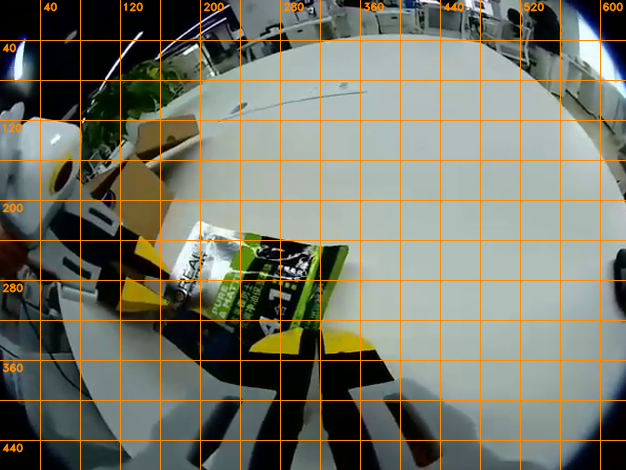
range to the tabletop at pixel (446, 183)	15.8 centimeters.
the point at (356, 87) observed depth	28.6 centimeters.
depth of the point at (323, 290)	13.6 centimeters.
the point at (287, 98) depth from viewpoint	32.5 centimeters.
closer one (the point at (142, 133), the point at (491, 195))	The point at (491, 195).
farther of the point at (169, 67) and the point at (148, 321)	The point at (169, 67).
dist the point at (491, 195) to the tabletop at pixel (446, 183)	4.4 centimeters.
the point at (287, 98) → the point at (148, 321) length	38.1 centimeters.
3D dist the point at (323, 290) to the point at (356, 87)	31.1 centimeters.
